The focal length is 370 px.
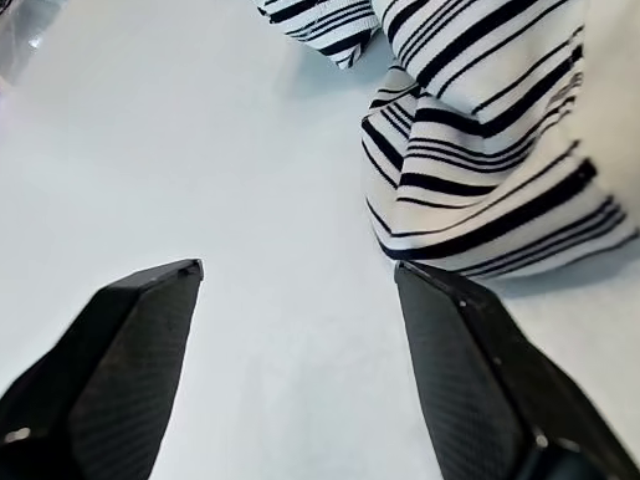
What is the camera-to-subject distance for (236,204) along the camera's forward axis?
0.565 feet

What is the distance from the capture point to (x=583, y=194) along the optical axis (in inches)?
3.51

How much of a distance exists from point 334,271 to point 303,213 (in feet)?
0.10

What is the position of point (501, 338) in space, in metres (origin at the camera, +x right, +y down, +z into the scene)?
(0.029, 0.016, 0.061)

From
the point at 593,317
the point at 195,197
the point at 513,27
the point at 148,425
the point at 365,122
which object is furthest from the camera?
the point at 195,197

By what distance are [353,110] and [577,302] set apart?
106 mm

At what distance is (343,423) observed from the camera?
4.40 inches

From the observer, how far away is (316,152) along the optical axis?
160mm

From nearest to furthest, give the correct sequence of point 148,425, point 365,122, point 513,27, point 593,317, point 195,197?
point 148,425
point 593,317
point 513,27
point 365,122
point 195,197

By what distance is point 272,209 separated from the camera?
0.16 metres

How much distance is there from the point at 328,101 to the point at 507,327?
0.13 m

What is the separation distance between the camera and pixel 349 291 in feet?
0.42

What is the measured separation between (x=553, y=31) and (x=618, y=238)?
0.201 feet

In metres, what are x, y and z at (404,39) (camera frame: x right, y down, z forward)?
(0.029, -0.069, 0.134)

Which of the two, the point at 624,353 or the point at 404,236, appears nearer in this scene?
the point at 624,353

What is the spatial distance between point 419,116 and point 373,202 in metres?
0.03

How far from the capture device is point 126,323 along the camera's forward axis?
0.206 feet

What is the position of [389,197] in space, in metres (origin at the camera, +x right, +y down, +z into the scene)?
(0.023, -0.014, 0.128)

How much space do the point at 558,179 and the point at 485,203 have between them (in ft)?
0.06

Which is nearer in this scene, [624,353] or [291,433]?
[624,353]

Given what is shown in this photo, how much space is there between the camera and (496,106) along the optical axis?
0.11m

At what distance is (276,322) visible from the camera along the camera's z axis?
0.14 m

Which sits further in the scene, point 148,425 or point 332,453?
point 332,453
